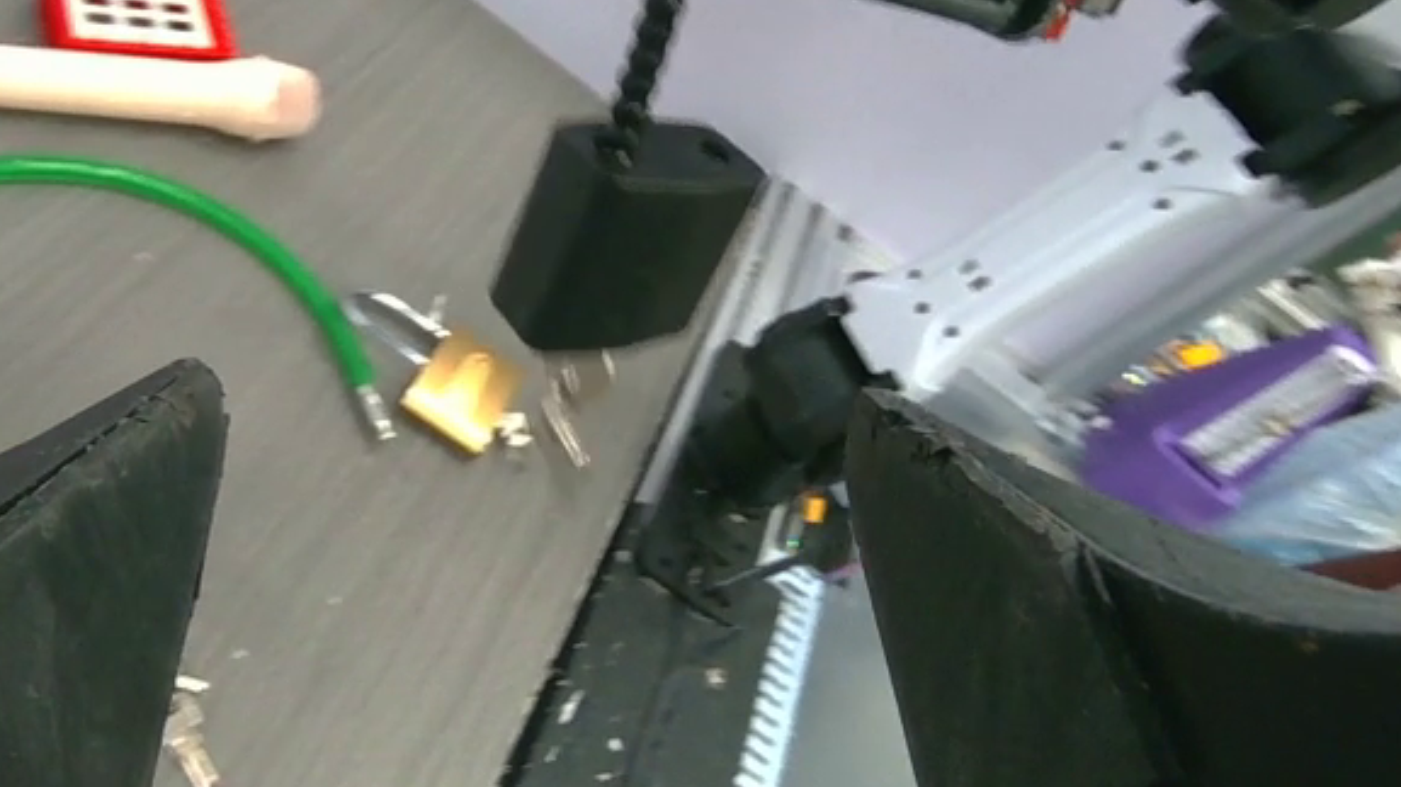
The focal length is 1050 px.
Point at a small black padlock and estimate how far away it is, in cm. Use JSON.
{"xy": [627, 219], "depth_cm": 14.2}
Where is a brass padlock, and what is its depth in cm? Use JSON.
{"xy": [457, 394], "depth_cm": 57.3}
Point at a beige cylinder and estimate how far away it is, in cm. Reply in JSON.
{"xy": [248, 98], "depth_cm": 59.4}
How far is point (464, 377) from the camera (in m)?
0.58
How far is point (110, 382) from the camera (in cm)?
49.9
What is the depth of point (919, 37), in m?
0.77
